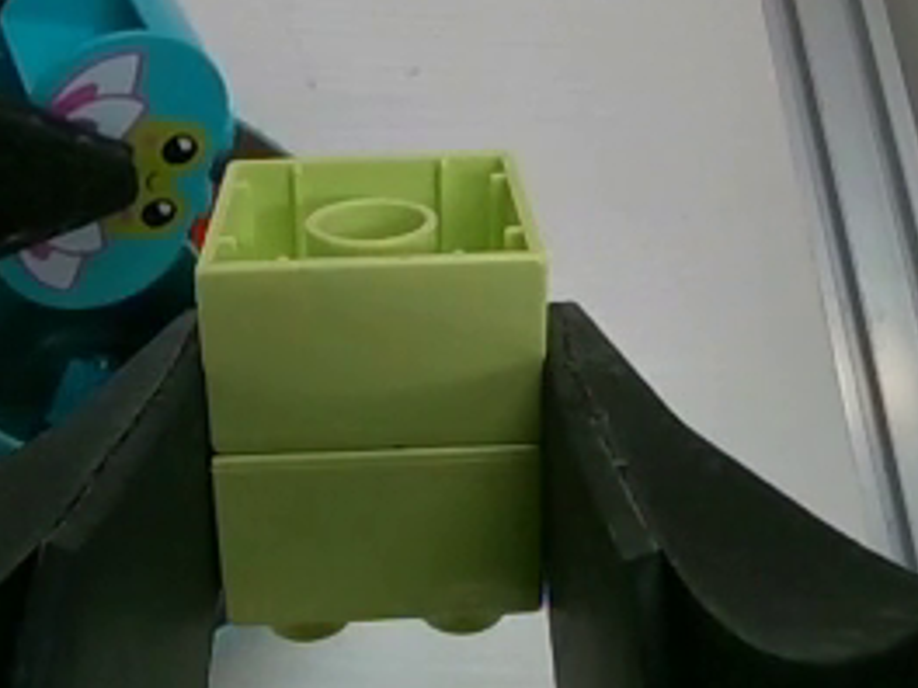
For my lab report, what is the width of the lime green lego brick seen at 370,290?
32 millimetres

